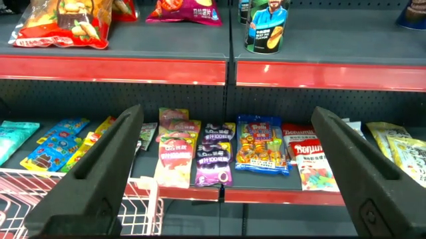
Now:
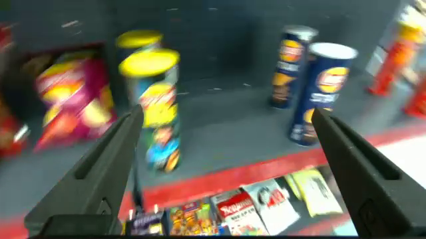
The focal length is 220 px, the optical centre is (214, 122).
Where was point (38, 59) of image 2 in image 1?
out of view
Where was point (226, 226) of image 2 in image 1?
[295, 165]
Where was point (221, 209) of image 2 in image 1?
[295, 147]
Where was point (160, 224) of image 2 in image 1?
[228, 144]
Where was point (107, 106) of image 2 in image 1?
out of view
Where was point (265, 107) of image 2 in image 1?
[391, 26]
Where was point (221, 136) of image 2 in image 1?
[330, 39]
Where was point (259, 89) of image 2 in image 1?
[384, 11]
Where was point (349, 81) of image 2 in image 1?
out of view
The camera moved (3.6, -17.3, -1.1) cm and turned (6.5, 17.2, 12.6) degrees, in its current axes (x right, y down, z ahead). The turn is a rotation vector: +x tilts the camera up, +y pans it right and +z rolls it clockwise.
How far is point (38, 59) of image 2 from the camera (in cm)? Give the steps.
In image 1: out of view, so can't triangulate
Estimated depth ≈ 46.2 cm
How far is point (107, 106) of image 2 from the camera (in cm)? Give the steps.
In image 1: out of view, so can't triangulate
Estimated depth ≈ 49.5 cm
